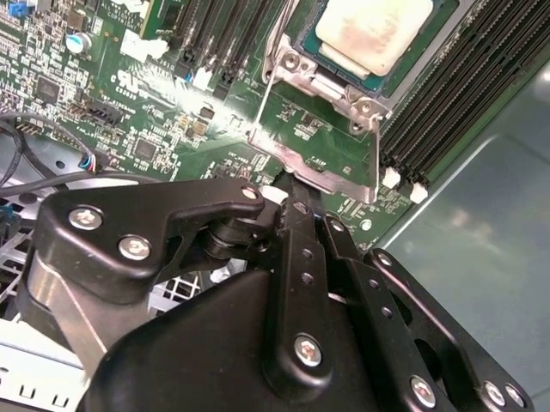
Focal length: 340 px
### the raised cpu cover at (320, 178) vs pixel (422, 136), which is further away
pixel (422, 136)

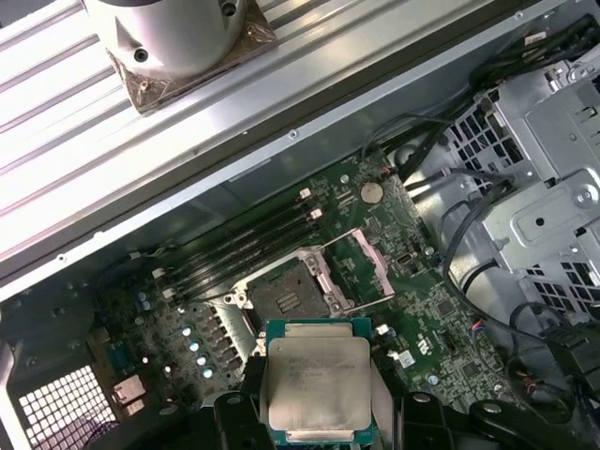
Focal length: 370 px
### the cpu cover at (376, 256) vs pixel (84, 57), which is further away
pixel (84, 57)

